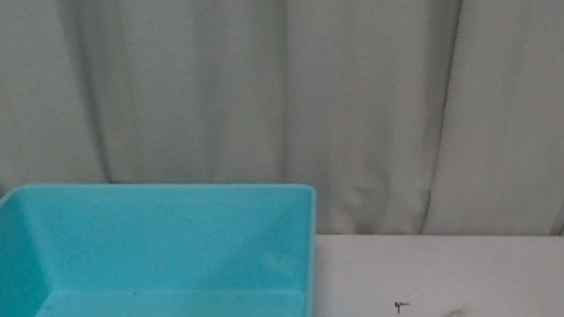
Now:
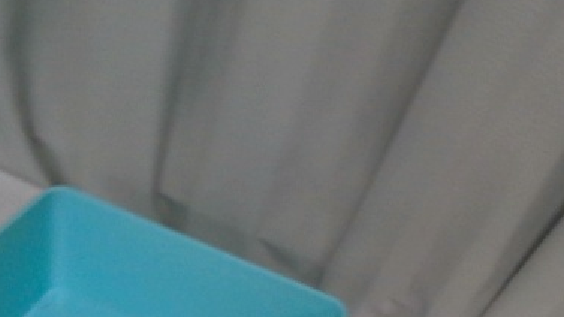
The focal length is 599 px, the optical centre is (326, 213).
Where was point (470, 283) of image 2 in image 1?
[412, 135]
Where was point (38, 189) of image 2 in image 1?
hidden
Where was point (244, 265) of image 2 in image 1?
[206, 187]
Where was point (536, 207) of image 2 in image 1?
[432, 34]
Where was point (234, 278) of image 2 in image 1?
[203, 204]
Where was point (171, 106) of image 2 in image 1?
[90, 85]
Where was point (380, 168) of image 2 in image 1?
[289, 57]
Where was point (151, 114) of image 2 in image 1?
[76, 98]
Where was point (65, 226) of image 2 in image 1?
[36, 223]
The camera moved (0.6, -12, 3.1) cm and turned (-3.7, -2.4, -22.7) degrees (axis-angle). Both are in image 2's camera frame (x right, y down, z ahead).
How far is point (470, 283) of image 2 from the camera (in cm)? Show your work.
In image 1: (412, 135)
Lens distortion: small
Corrected for the turn = (412, 135) rotated by (3.7, 2.4, 22.7) degrees = (470, 141)
Shift in y = 141 - 283 = -142 px
Pixels from centre = 141 - 213 = -72 px
Depth = (focal length * move down - pixels from centre * move ahead) / shift = (599 * (-12) - (-72) * 3.1) / (-142) = (-7188 - (-223.2)) / (-142) = -6964.8 / (-142) = 49.0 cm
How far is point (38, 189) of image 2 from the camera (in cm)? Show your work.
In image 1: hidden, so can't triangulate
Depth by eye ~ 58.4 cm
